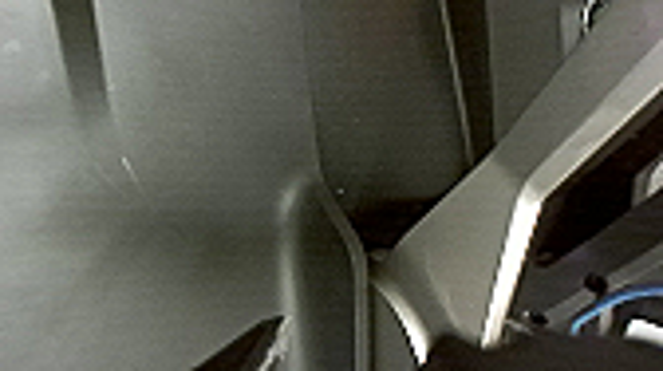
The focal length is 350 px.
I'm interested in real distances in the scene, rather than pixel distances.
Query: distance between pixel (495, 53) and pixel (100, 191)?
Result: 34 centimetres
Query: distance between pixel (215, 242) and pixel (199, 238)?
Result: 1 centimetre
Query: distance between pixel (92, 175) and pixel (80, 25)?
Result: 8 centimetres
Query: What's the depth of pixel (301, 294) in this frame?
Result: 24 centimetres
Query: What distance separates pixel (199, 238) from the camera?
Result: 21 centimetres
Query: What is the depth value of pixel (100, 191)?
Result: 19 centimetres
